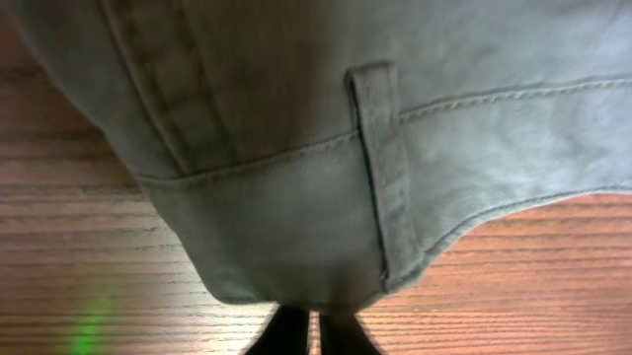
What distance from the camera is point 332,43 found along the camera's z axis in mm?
60

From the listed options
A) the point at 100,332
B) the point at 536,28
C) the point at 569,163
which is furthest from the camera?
the point at 100,332

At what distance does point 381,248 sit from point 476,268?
61mm

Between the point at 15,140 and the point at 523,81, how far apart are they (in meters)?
0.113

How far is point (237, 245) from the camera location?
8.1 cm

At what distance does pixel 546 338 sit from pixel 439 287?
0.104 metres

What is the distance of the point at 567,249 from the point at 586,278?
0.031 metres

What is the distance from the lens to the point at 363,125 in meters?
0.070

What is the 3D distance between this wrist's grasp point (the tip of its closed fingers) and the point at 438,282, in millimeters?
58

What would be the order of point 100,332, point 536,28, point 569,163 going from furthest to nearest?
point 100,332 → point 569,163 → point 536,28

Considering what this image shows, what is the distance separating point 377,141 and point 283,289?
4.5cm

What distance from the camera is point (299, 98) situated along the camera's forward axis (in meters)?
0.065

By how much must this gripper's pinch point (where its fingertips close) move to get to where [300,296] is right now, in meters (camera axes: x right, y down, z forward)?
(-0.003, -0.003, -0.013)

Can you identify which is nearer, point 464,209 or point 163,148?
point 163,148

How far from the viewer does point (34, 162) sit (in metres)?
0.071

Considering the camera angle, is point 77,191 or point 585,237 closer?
point 77,191

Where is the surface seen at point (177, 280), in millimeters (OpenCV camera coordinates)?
(-44, 32, 101)

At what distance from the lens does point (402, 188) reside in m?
0.082

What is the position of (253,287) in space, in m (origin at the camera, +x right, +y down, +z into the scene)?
(-0.017, 0.030, 0.088)

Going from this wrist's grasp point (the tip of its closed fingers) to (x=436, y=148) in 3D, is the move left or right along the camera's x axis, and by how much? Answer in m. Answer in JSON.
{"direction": "right", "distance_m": 0.031}

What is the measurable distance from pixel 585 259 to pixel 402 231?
0.102m

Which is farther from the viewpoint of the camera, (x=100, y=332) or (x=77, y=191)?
(x=100, y=332)

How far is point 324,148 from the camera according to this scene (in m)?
0.071

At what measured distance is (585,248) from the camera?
12.8 centimetres

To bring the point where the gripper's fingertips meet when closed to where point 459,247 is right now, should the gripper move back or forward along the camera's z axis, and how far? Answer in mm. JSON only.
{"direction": "forward", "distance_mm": 19}

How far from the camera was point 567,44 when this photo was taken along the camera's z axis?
71mm

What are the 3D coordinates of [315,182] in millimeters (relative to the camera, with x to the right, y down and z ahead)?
(0, 1, 75)
